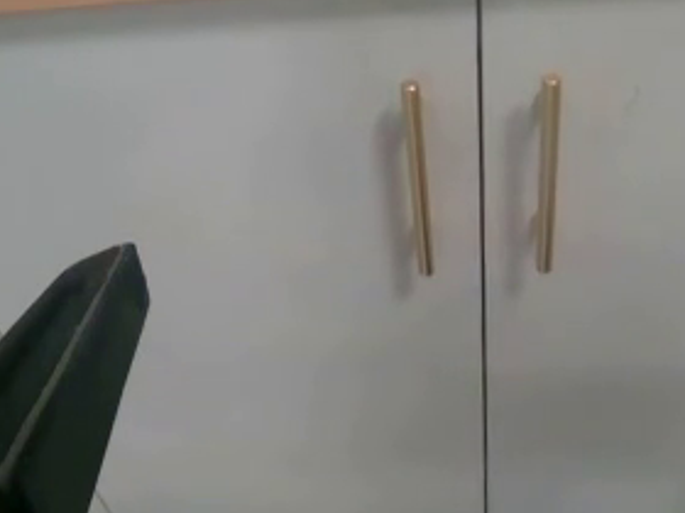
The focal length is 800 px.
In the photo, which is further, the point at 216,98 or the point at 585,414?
the point at 585,414

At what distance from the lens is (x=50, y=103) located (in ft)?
1.72

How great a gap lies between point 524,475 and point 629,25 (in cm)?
48.0

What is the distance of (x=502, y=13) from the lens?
0.45m

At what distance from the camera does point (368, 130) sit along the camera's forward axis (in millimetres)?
516

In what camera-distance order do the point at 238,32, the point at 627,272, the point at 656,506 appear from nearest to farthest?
the point at 238,32, the point at 627,272, the point at 656,506

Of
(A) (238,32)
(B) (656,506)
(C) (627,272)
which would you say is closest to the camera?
(A) (238,32)

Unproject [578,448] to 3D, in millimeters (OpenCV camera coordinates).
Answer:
(225, 184, 741)

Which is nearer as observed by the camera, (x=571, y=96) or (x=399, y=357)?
(x=571, y=96)

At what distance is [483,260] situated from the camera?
0.59 m

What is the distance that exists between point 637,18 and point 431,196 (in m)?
0.17

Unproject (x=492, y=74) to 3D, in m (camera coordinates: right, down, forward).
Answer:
(0.091, -0.110, 0.482)

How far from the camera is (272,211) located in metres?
0.57

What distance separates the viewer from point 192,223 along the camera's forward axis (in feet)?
1.92

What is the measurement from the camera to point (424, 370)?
2.229 ft

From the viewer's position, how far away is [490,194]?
54.5 centimetres

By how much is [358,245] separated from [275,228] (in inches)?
2.42

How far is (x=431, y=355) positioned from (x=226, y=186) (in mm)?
229

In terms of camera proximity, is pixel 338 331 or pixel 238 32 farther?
pixel 338 331

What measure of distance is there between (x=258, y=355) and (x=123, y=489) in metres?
0.29

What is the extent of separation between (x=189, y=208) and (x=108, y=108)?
0.297ft

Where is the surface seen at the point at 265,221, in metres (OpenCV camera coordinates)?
(-0.055, -0.025, 0.578)

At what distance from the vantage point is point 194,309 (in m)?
0.65
